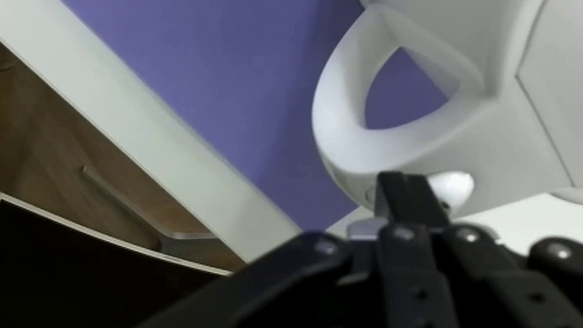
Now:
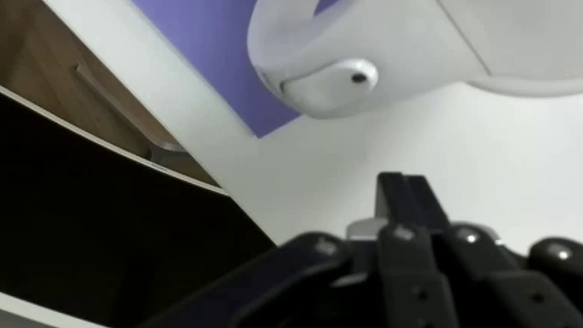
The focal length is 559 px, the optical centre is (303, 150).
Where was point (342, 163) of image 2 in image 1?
hidden
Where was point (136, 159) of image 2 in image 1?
[148, 252]
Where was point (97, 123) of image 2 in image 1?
[105, 220]
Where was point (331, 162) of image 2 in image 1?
hidden
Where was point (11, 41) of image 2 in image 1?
[16, 150]
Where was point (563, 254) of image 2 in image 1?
on the gripper
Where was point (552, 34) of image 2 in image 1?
out of view
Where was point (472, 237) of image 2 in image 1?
on the gripper
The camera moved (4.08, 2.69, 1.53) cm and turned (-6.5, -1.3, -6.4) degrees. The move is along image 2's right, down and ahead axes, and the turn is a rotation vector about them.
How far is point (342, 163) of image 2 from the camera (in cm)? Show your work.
In image 1: hidden, so can't triangulate
Depth by eye: about 43.2 cm
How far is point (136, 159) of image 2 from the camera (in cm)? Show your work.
In image 1: (148, 252)
Lens distortion: small
Corrected for the turn = (148, 252) rotated by (6.5, 1.3, 6.4) degrees = (157, 170)
Shift in x = 157 - 136 = 21 px
Pixels from centre = 157 - 303 = -146 px
Depth = (focal length * move right - pixels from centre * move ahead) / shift = (559 * 4.08 - (-146) * 1.53) / 21 = (2280.72 - (-223.38)) / 21 = 2504.1 / 21 = 119.2 cm
